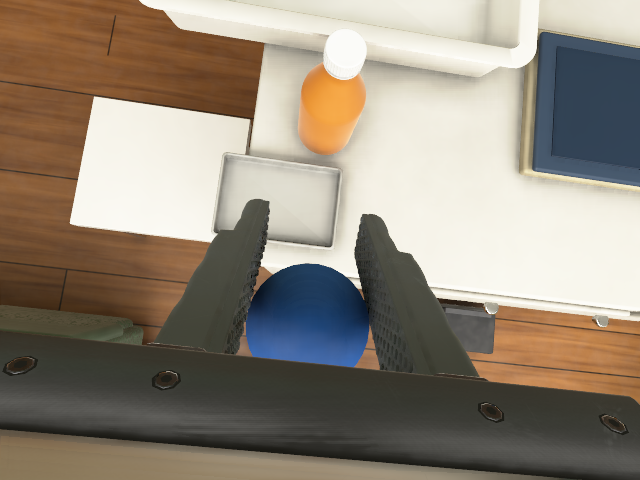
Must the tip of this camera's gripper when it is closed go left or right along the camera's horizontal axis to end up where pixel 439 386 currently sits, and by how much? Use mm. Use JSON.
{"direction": "right", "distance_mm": 27}

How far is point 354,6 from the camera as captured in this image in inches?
18.17

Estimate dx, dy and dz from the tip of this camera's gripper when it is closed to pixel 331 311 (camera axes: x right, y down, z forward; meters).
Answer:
(0.008, 0.033, -0.059)

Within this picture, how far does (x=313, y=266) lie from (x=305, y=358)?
35 mm

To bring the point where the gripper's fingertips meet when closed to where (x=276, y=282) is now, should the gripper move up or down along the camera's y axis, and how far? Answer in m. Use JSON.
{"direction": "down", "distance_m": 0.022}

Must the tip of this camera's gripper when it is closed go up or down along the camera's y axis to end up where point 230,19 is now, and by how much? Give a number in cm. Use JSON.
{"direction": "up", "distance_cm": 20.5}

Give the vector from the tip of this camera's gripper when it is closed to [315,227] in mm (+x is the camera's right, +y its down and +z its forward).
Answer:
(-1, -8, 226)

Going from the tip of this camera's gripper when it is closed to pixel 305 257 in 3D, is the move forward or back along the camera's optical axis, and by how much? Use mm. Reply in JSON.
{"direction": "forward", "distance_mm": 225}

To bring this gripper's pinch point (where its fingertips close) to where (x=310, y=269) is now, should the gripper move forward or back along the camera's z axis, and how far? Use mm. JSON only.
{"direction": "back", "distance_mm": 53}

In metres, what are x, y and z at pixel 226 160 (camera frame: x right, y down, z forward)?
(-0.101, -0.086, 0.432)

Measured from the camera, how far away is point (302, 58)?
0.457 metres

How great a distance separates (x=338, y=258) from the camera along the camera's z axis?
43.6 cm

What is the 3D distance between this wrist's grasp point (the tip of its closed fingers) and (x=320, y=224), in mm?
228

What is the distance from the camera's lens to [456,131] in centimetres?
46.5

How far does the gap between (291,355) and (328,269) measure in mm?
35

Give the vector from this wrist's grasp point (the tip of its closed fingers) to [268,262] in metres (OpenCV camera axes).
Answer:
(-0.052, 0.030, 0.221)

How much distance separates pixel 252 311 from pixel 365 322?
0.144 feet

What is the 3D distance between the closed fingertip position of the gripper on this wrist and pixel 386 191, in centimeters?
25.8

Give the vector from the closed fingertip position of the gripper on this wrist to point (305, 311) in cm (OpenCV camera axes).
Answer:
(-0.2, 3.3, -6.0)

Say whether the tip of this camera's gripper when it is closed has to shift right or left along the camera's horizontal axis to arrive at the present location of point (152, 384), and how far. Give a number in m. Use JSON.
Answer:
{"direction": "left", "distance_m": 0.025}
